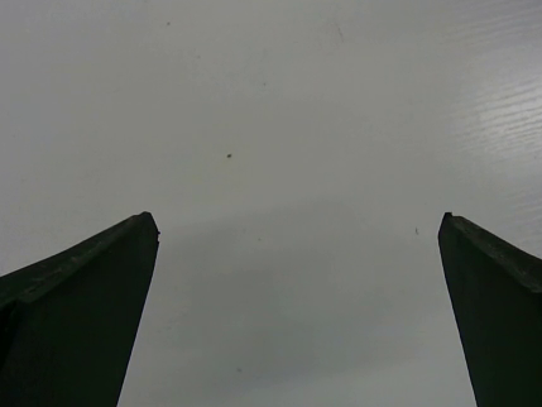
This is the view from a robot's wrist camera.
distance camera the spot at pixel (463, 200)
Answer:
28.5 centimeters
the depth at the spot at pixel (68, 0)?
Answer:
35.9 centimeters
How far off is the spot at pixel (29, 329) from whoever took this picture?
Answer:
9.2 centimeters
